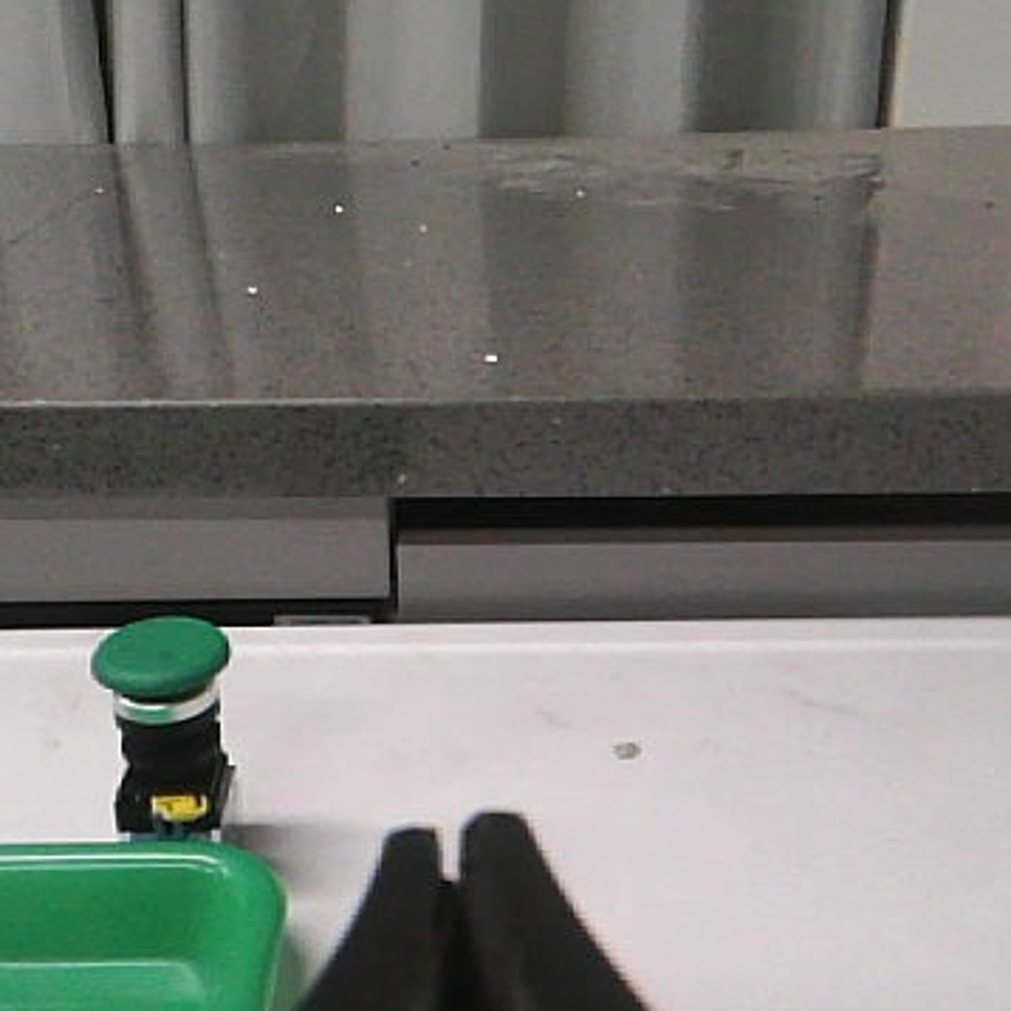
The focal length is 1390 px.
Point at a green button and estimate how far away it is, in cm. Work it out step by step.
Location: (165, 656)
Endpoints: (91, 657), (227, 657)
Span in the image = 227 - 91 = 136 px
Actual span: about 3.8 cm
Distance from the camera = focal length * actual span / span in the image = 1390 * 3.8 / 136 = 38.8 cm
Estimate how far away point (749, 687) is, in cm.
51.6
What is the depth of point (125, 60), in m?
1.097
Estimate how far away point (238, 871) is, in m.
0.381
